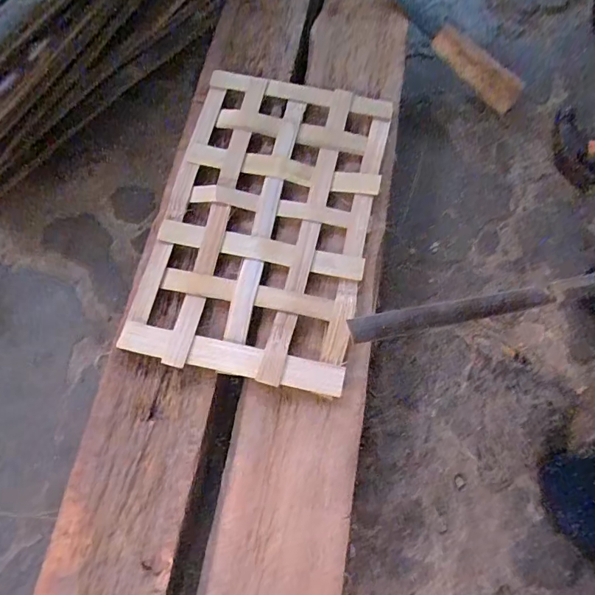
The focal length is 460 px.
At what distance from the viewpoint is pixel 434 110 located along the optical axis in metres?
0.578

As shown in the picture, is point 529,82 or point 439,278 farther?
point 529,82

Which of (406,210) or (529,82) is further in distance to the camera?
(529,82)

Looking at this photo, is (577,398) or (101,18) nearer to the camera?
(101,18)

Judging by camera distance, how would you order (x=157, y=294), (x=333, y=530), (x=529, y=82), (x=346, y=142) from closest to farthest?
(x=333, y=530) → (x=157, y=294) → (x=346, y=142) → (x=529, y=82)

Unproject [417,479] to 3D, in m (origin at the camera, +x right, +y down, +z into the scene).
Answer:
(0.122, 0.186, 0.469)

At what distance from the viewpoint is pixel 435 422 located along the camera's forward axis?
484 millimetres

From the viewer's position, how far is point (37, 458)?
0.470 meters

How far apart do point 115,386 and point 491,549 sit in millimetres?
400

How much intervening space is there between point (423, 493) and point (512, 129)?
0.467 m

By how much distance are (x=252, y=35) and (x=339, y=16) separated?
0.379 ft

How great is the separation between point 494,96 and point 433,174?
154 millimetres

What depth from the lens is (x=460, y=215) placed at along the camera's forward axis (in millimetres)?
566

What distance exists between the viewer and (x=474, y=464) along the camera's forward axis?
473 mm

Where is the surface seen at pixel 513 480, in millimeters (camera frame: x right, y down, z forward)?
(220, 186, 468)

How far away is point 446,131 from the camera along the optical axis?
57.9cm

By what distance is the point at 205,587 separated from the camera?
0.386 m

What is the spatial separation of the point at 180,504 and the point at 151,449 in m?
0.057

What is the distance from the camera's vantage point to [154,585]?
1.275ft

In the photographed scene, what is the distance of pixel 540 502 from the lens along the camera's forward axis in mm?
461

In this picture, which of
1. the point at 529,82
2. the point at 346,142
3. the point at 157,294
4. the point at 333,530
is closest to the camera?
the point at 333,530

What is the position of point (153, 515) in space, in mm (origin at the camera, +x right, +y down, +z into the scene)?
(-129, 195, 411)
